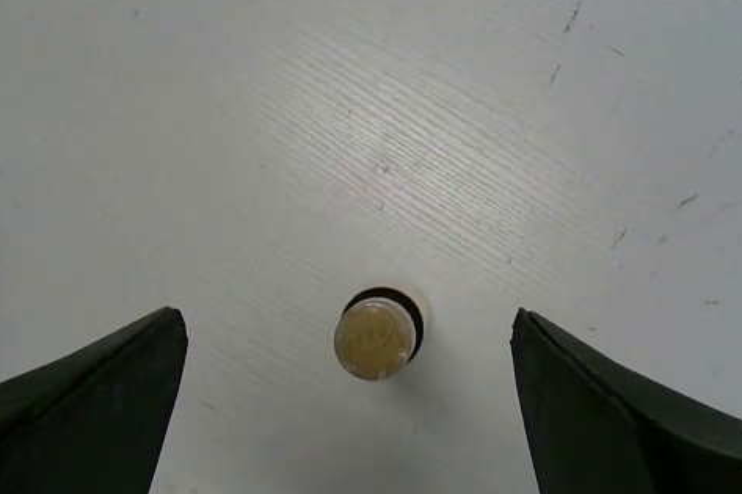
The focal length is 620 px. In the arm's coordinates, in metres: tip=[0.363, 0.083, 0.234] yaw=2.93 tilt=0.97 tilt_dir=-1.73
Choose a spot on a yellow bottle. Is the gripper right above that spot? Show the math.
Yellow bottle: pixel (378, 337)
Where the gripper would land: (369, 317)
Error right in the picture ≈ 0.003 m
Error up in the picture ≈ -0.006 m
Picture right, in the arm's axes = (cos(yaw), sin(yaw)) = (cos(2.93), sin(2.93)) = (-0.978, 0.210)
Picture up, in the arm's axes = (-sin(yaw), cos(yaw)) = (-0.210, -0.978)
Move = error right * picture right + error up * picture up = 0.003 * (-0.978, 0.210) + (-0.006) * (-0.210, -0.978) = (-0.002, 0.006) m
Goal = tip + move = (0.363, 0.083) + (-0.002, 0.006) = (0.361, 0.089) m
Length of the move = sqrt((-0.002)^2 + 0.006^2) = 0.006 m
Lined up (within 0.02 m)? 0.006 < 0.02, so yes
